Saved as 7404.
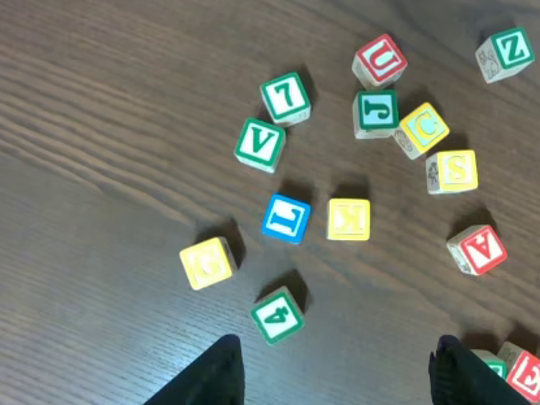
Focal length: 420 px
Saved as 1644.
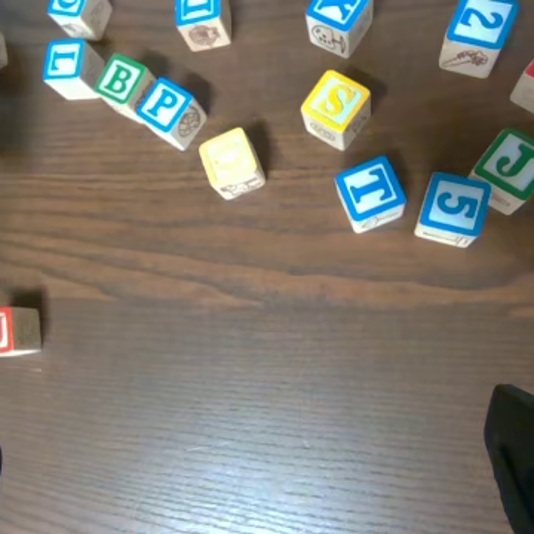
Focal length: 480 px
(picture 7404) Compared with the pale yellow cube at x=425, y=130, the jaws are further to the left in the image.
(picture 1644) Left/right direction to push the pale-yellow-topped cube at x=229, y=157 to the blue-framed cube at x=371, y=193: right.
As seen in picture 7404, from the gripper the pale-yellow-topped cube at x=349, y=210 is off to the right.
